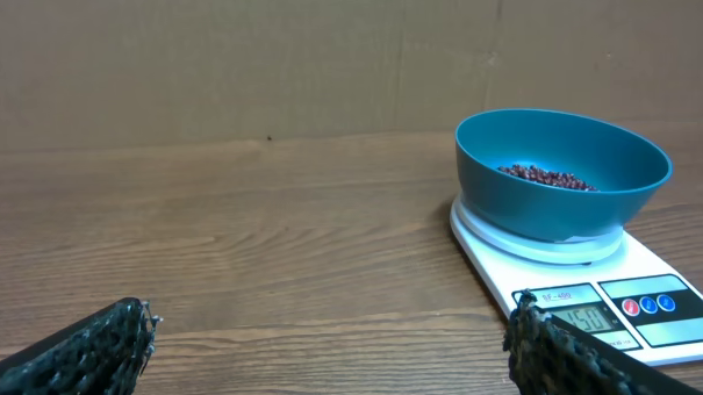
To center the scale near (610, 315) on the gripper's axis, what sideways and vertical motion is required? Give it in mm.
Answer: Right 202 mm; down 131 mm.
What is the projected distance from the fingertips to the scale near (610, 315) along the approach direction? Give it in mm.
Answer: 133 mm.
